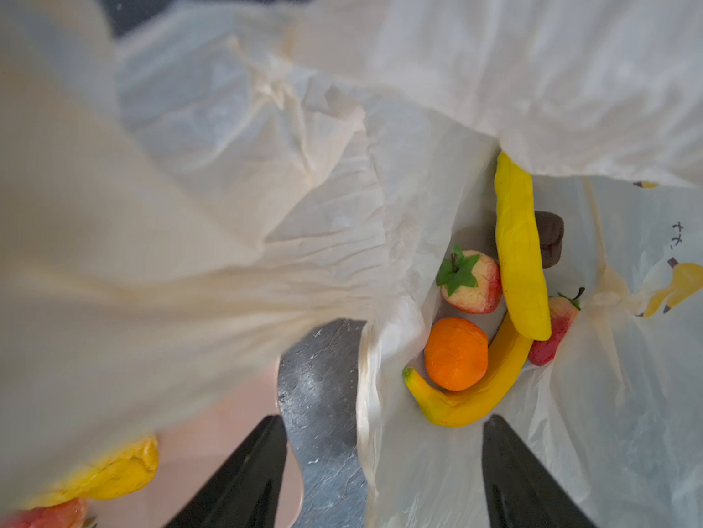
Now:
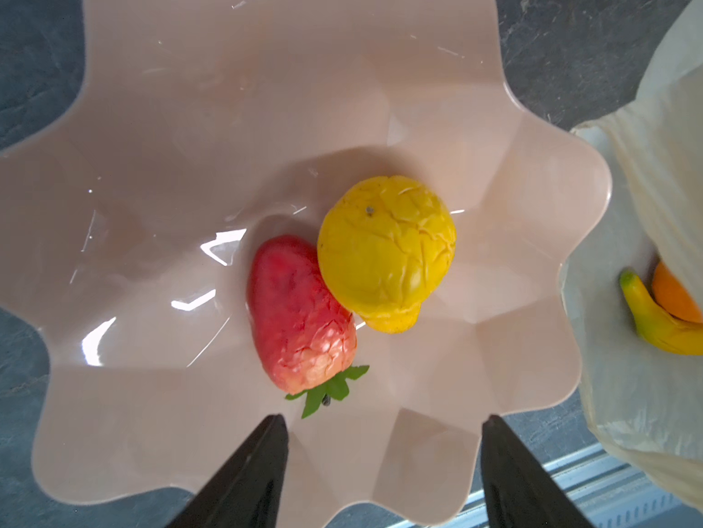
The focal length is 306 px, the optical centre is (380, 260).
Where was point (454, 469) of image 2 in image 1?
out of view
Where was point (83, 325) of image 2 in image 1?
out of view
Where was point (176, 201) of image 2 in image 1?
out of view
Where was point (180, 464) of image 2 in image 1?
out of view
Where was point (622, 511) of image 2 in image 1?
out of view
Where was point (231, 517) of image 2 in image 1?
on the gripper
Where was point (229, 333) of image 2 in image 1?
out of view
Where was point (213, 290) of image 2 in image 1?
out of view
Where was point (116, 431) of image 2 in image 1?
out of view
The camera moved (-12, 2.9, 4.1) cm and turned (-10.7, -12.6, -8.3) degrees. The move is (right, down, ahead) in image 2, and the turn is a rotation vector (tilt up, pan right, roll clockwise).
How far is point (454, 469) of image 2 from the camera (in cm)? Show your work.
Match in image 1: out of view, so can't triangulate
Depth ≈ 17.5 cm
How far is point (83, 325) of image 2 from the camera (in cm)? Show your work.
Match in image 1: out of view, so can't triangulate
Depth ≈ 12.5 cm
